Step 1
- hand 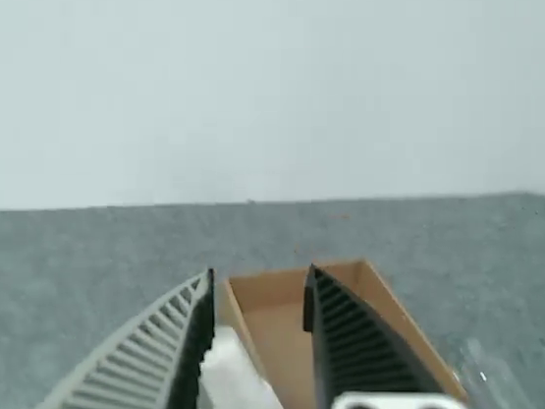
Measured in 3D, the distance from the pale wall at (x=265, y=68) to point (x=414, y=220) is 29.6 cm.
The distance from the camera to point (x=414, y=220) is 61.5 cm.
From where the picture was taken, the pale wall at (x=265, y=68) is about 47.9 cm away.
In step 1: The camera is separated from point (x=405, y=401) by 7.5 cm.
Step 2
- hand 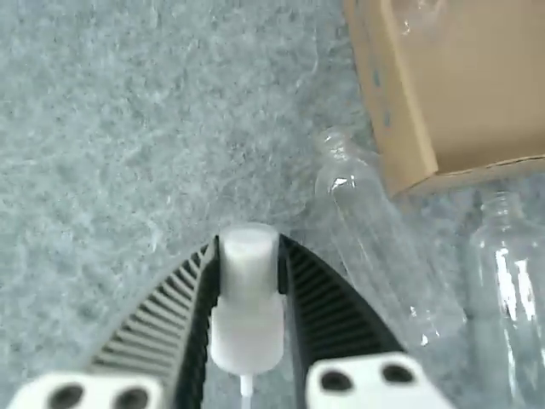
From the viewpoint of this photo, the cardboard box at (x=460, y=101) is 23.6 cm away.
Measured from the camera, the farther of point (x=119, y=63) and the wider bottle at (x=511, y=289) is point (x=119, y=63).
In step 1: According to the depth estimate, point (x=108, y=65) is 43.0 cm from the camera.
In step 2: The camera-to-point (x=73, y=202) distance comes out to 22.4 cm.
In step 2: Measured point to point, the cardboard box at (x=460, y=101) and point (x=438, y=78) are 2.0 cm apart.
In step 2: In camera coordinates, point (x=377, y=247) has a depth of 21.4 cm.
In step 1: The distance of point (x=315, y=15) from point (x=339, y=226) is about 25.5 cm.
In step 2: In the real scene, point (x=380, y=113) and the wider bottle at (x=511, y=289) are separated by 11.8 cm, point to point.
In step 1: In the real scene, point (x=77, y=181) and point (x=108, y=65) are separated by 14.1 cm, point to point.
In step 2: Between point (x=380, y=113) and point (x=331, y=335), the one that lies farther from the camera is point (x=380, y=113).
